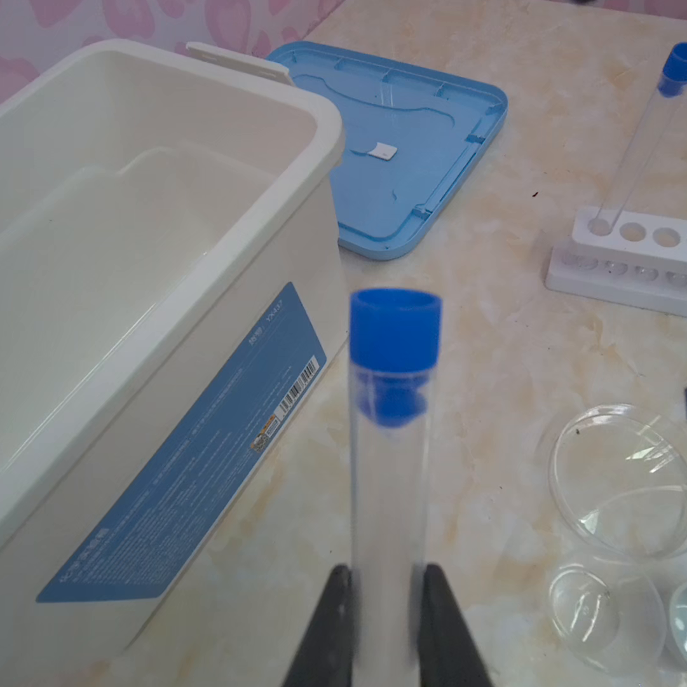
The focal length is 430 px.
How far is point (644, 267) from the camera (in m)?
0.305
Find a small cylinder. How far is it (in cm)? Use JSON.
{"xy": [393, 318], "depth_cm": 6.4}
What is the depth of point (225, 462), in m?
0.267
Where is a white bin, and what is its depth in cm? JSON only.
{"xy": [25, 307], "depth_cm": 31.8}
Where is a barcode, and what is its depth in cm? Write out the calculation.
Pixel: (312, 363)
Opposite edges: (277, 418), (316, 360)
Size in pixels = sqrt((316 - 277)^2 + (418 - 360)^2) = 70 px
Real size ≈ 4.8 cm
Distance = focal length * real size / size in pixels = 430 * 4.8 / 70 = 29.5 cm
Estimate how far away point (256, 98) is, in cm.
24.0
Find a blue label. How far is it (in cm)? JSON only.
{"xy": [126, 562], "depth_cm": 22.5}
